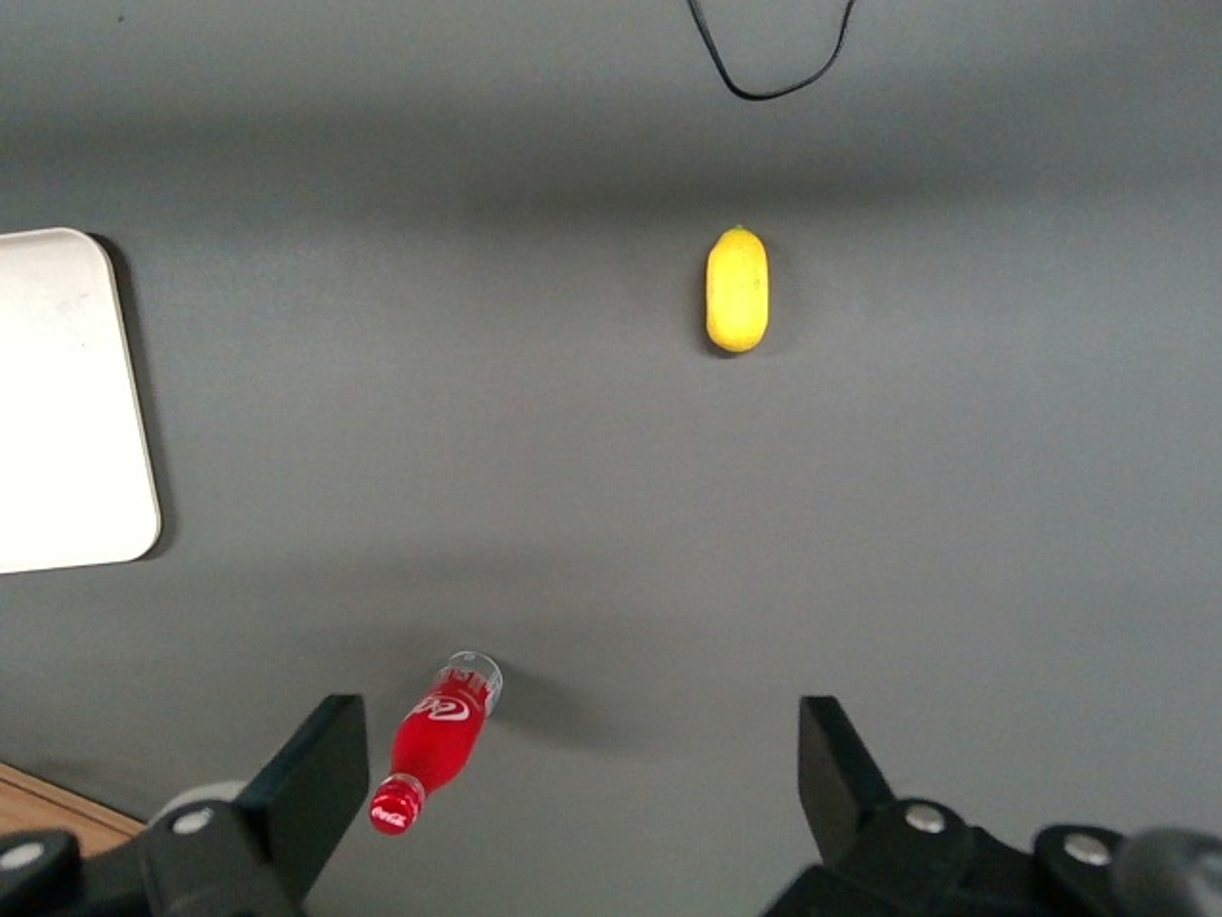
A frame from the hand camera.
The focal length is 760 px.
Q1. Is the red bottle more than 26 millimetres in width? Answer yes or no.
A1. Yes.

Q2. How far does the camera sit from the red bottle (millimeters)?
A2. 490 millimetres.

